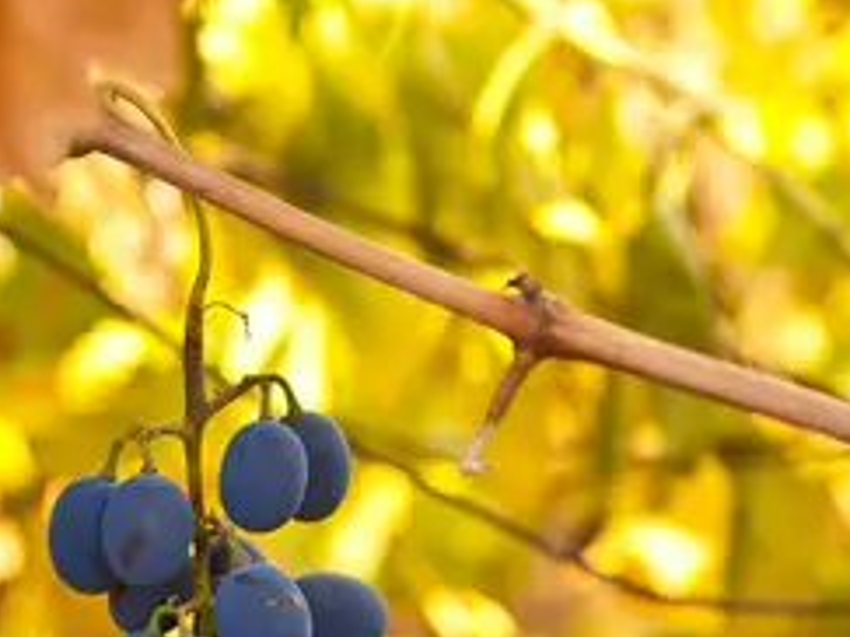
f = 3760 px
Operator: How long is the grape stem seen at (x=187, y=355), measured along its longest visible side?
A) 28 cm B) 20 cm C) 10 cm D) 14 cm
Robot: C) 10 cm
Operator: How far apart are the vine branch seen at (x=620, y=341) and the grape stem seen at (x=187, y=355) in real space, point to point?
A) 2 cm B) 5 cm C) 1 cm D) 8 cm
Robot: D) 8 cm
